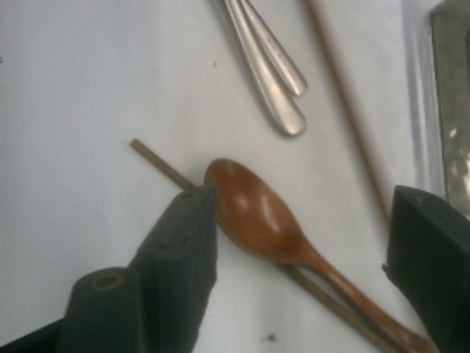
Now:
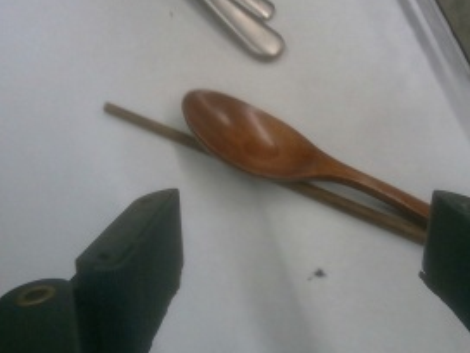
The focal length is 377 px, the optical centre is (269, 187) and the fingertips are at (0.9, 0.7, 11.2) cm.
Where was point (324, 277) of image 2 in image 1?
[274, 341]
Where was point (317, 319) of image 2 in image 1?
out of view
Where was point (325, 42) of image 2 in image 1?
[339, 132]
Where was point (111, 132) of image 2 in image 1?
[131, 166]
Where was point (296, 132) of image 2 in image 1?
[290, 213]
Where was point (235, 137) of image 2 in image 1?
[243, 210]
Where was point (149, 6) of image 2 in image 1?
[197, 49]
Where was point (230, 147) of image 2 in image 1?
[236, 220]
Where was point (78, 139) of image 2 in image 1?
[99, 165]
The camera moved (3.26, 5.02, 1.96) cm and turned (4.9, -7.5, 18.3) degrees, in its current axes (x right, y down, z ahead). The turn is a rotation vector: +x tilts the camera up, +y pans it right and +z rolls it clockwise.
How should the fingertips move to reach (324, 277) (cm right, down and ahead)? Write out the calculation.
Same point in image 1: (274, 341)
Lens distortion: small
Corrected for the turn = (274, 341) rotated by (-4.9, 7.5, -18.3) degrees = (381, 365)
Shift in y = 365 - 277 = 88 px
Pixels from centre = 365 - 187 = 178 px
Depth = (focal length × move down - pixels from centre × move ahead) / shift = (377 × 5.02 - 178 × 1.96) / 88 = (1892.54 - 348.88) / 88 = 1543.66 / 88 = 17.5 cm
Right of the camera = (x - centre x) × depth / focal length = (324 - 269) × 17.5 / 377 = 2.6 cm
Down from the camera = (y - centre y) × depth / focal length = (277 - 187) × 17.5 / 377 = 4.2 cm
From the fingertips = (right, down, depth) - fingertips = (2.6, 4.2, 17.5) - (0.9, 0.7, 11.2) = (1.7, 3.5, 6.3) cm
Between the fingers? no
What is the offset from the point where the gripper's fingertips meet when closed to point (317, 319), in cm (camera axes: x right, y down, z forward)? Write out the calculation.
Same point in image 1: out of view, so can't triangulate
Depth ≈ 16.7 cm
Right of the camera = (x - centre x) × depth / focal length = (317 - 269) × 16.7 / 377 = 2.1 cm
Down from the camera = (y - centre y) × depth / focal length = (319 - 187) × 16.7 / 377 = 5.8 cm
From the fingertips = (right, down, depth) - fingertips = (2.1, 5.8, 16.7) - (0.9, 0.7, 11.2) = (1.2, 5.1, 5.5) cm
Between the fingers? no
